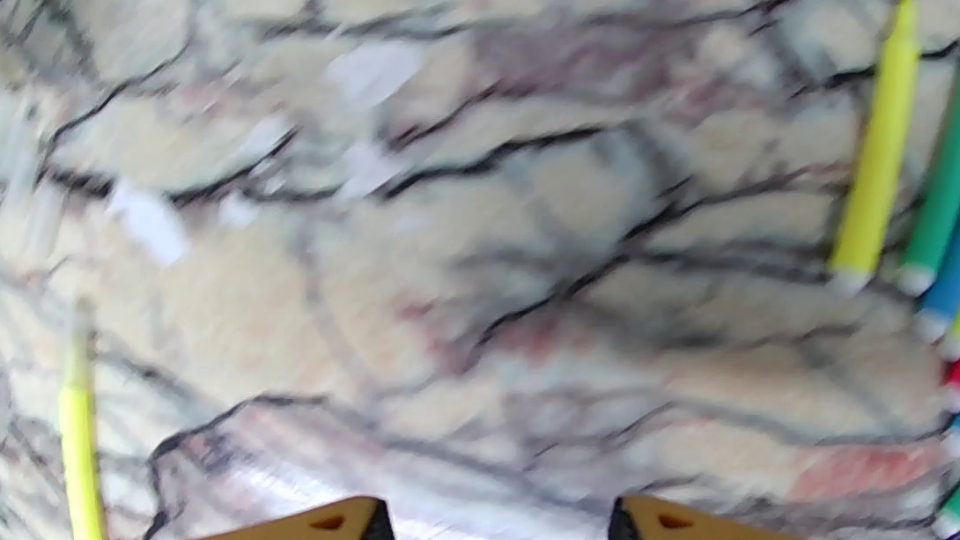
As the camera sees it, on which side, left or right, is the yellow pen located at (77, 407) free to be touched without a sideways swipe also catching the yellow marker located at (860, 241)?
Left
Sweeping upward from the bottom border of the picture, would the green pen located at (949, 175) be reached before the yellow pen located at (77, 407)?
No
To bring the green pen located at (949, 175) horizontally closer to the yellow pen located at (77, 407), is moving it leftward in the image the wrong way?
No
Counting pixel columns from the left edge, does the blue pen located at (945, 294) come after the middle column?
Yes
